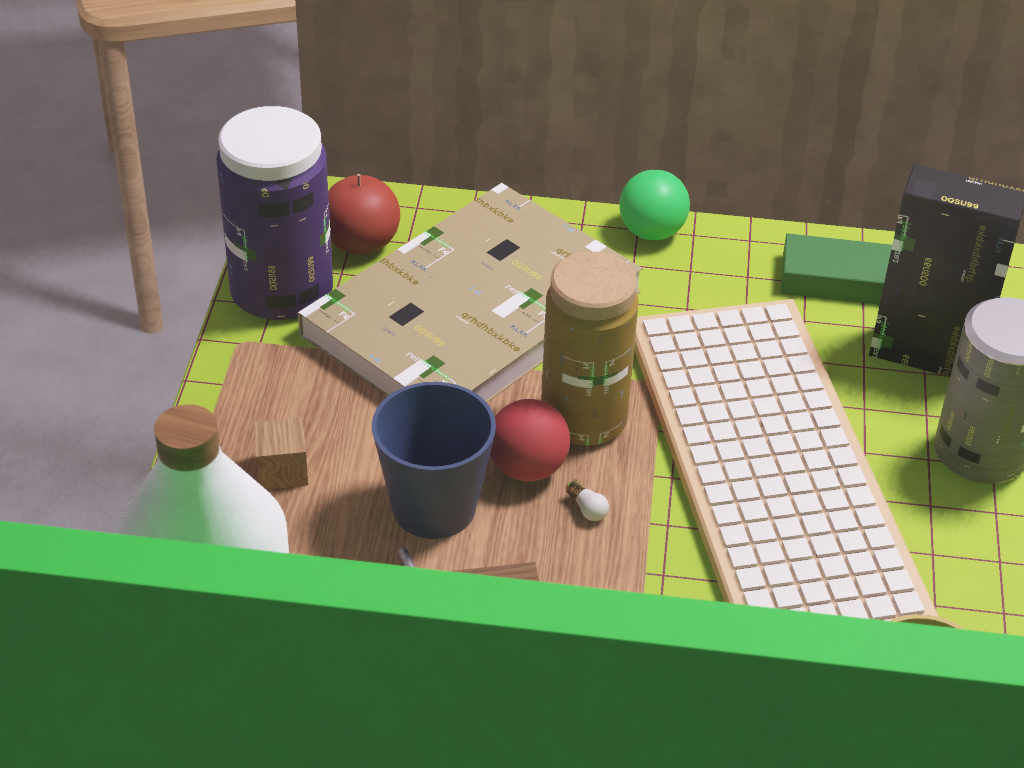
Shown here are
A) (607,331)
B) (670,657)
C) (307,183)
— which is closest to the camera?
(670,657)

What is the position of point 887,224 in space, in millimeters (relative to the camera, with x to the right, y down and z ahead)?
(351, -149, 1779)

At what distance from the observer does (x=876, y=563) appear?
125.4cm

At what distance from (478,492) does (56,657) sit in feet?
2.082

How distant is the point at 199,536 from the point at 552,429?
0.402 m

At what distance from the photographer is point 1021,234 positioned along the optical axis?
1768mm

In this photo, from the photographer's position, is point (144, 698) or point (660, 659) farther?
point (144, 698)

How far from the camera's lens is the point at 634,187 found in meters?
1.480

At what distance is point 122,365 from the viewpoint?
7.668 ft

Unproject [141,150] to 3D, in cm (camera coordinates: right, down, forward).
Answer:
(-51.6, -32.5, 264.9)

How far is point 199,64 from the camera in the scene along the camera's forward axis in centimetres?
280.2

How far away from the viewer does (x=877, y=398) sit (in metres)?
1.387

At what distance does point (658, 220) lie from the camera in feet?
4.840

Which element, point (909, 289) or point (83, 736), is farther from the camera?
point (909, 289)

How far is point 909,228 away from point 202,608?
0.826m

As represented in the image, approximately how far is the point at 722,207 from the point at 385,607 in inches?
48.31

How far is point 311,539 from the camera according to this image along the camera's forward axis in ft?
4.183
